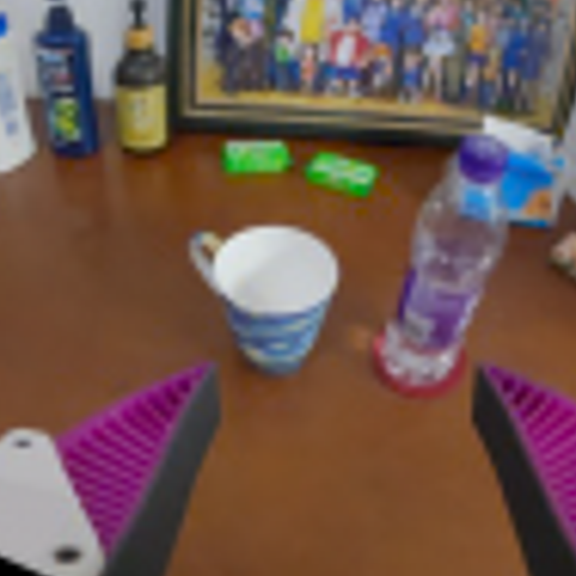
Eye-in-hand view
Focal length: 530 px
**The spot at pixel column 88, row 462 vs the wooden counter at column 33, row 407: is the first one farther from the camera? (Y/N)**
N

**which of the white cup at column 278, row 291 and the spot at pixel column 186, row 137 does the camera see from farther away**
The spot at pixel column 186, row 137 is further away.

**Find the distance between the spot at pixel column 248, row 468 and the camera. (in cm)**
It's roughly 40.5 cm from the lens.

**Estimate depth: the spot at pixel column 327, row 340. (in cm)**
Roughly 49.8 cm from the viewpoint.

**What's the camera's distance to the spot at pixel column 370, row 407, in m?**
0.450 m from the camera.

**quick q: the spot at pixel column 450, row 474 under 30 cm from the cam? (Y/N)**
N

